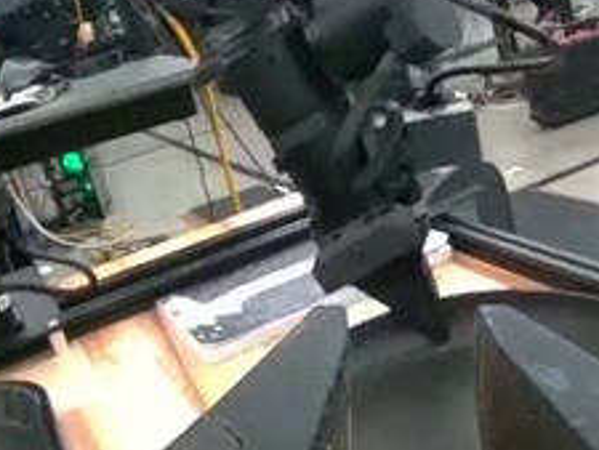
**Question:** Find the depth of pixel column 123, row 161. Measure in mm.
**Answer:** 5267 mm

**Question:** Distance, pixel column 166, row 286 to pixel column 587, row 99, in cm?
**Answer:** 357.6 cm

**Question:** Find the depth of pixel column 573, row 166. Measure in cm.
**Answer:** 351.0 cm

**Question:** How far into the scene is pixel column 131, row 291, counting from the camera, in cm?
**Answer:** 77.2 cm

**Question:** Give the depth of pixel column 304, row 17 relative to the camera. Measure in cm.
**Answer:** 45.2 cm

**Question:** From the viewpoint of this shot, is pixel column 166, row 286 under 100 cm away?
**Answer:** yes

